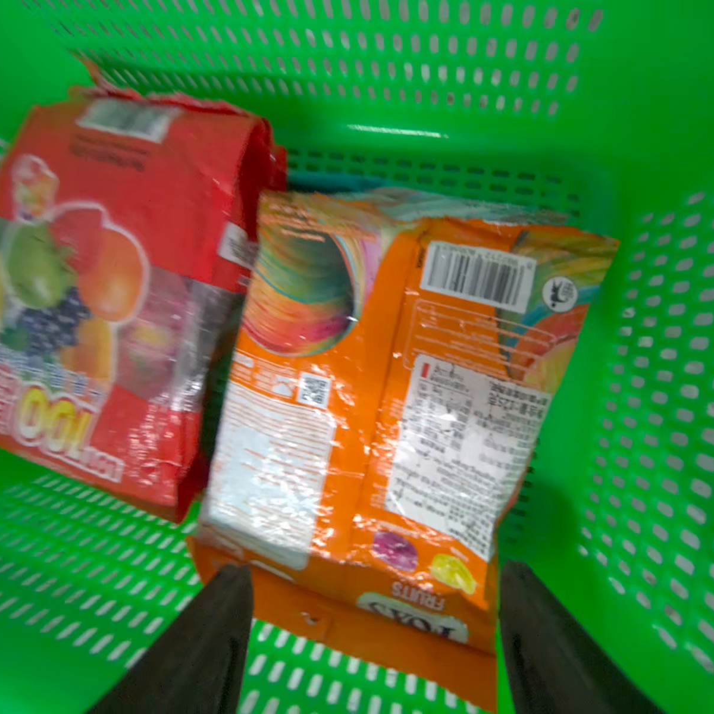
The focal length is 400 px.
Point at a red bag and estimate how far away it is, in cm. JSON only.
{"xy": [116, 246], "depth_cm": 16.2}
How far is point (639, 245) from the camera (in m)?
0.163
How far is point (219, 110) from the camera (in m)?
0.161
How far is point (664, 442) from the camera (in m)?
0.135
